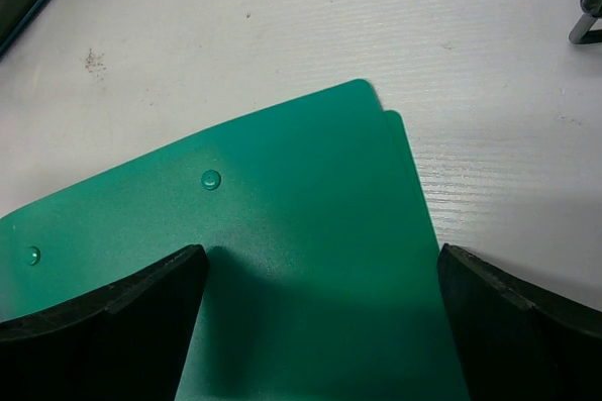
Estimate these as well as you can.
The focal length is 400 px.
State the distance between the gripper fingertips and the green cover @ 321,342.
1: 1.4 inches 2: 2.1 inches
1
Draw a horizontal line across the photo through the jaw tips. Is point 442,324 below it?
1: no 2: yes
2
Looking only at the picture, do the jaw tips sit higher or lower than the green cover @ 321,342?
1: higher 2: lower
1
